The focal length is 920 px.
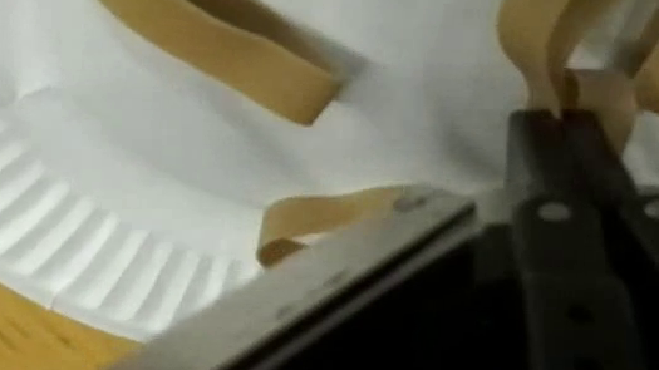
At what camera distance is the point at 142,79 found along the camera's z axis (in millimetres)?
207

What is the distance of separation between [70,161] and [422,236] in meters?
0.126

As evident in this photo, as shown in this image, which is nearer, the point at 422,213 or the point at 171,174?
the point at 422,213

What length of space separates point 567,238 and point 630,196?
19 millimetres

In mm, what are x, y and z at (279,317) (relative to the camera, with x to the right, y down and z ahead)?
(-5, 14, 105)

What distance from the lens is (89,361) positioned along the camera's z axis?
282 millimetres

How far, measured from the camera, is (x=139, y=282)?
0.245 m

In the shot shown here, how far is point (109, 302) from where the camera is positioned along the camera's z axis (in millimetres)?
245

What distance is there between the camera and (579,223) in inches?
4.58

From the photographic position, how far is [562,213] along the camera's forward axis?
0.120 metres

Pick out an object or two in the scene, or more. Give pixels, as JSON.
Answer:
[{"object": "tan looped band", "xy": [544, 4]}]

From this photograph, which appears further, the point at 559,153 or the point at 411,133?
the point at 411,133

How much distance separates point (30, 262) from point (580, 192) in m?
0.154

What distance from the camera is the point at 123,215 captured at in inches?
9.22

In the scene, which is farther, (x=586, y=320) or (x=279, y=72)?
(x=279, y=72)

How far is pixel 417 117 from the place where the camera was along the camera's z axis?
0.212 meters

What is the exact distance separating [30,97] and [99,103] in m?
0.015

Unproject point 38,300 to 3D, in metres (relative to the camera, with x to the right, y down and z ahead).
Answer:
(-0.072, 0.028, 0.242)
